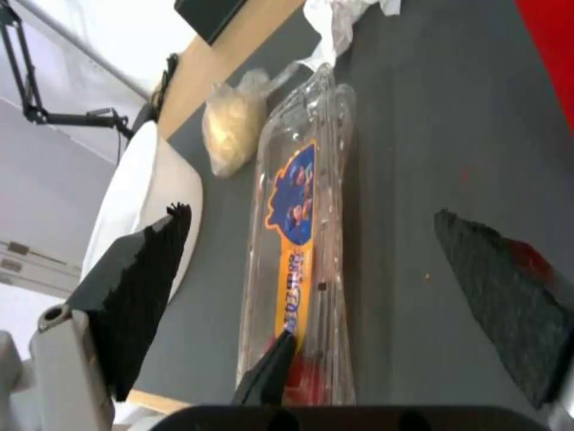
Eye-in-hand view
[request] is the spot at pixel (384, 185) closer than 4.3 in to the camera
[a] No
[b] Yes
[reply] a
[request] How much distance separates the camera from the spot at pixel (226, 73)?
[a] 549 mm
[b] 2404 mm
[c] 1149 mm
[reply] a
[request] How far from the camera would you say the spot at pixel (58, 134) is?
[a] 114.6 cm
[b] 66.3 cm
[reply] a
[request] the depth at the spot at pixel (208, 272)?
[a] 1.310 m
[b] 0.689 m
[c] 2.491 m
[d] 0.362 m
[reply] d
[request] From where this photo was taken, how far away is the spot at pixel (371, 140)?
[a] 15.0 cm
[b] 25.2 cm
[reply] b
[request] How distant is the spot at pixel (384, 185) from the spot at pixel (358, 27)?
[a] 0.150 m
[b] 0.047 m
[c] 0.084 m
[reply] a
